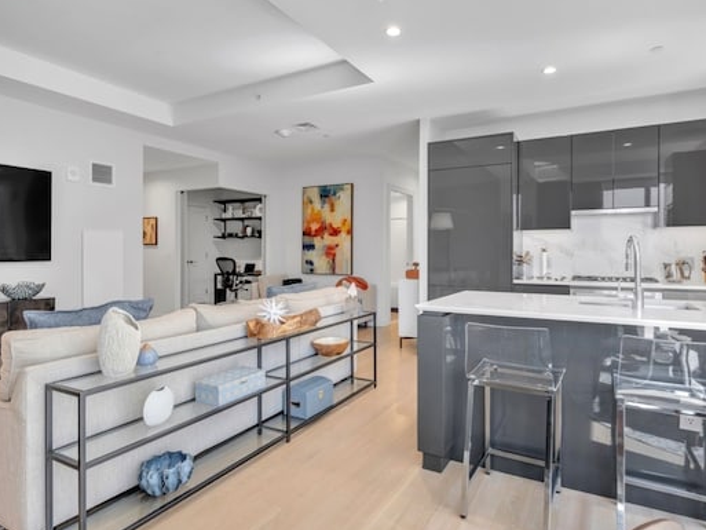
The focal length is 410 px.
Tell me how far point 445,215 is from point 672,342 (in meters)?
2.95

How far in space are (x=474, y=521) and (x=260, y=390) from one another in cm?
134

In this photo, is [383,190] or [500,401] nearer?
[500,401]

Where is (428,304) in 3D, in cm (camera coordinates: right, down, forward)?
(44, 23, 234)

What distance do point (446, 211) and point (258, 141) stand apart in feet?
9.47

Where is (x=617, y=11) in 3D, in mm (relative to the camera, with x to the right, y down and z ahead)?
(1657, -1587, 2437)

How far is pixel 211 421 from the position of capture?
8.30 ft

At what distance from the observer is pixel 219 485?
228 centimetres

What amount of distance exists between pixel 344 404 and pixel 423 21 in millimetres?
2856

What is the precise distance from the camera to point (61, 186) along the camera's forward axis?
4.66 meters

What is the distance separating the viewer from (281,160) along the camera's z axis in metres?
7.04

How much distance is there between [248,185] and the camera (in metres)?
6.96

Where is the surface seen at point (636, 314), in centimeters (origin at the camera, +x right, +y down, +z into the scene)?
(136, 24, 189)

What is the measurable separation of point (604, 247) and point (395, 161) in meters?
3.68

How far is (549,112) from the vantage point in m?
4.29

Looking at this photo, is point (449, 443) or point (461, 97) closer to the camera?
point (449, 443)

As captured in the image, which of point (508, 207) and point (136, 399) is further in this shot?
point (508, 207)

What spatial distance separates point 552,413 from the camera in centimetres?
180

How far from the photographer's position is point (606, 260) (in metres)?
4.19

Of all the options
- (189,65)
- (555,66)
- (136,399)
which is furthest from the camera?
(189,65)

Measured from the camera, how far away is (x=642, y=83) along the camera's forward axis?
136 inches

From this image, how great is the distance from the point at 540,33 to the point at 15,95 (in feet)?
15.8

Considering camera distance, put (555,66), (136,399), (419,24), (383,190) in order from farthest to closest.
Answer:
(383,190)
(555,66)
(419,24)
(136,399)
